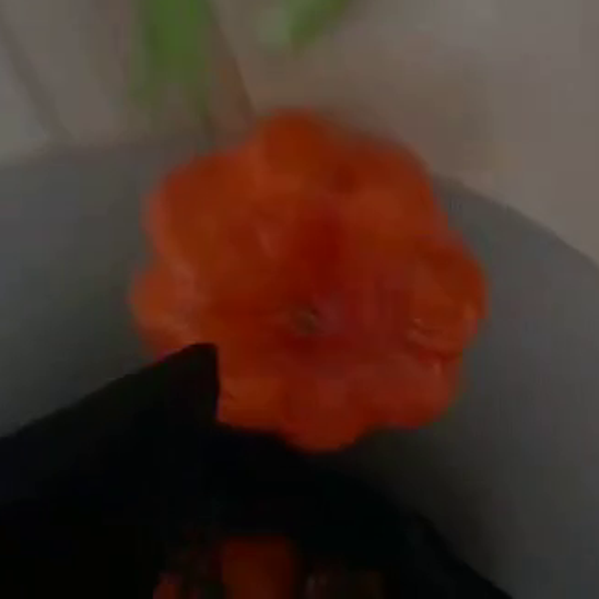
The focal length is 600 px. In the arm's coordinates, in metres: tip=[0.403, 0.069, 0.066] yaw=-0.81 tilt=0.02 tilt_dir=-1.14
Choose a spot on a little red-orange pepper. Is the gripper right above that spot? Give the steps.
Little red-orange pepper: pixel (306, 295)
Going straight down, the gripper lands at: (421, 320)
Offset right in the image ≈ -0.026 m
Offset up in the image ≈ 0.005 m
Image right, in the arm's axes = (cos(yaw), sin(yaw)) = (cos(-0.81), sin(-0.81)) = (0.689, -0.724)
Image up, in the arm's axes = (-sin(yaw), cos(yaw)) = (0.724, 0.689)
Move = offset right × image right + offset up × image up = -0.026 × (0.689, -0.724) + 0.005 × (0.724, 0.689) = (-0.014, 0.022) m
Target = tip + move = (0.403, 0.069) + (-0.014, 0.022) = (0.389, 0.091) m
Distance to move = √((-0.014)² + 0.022²) = 0.026 m
Lined up (within 0.02 m)? 0.026 ≥ 0.02, so no
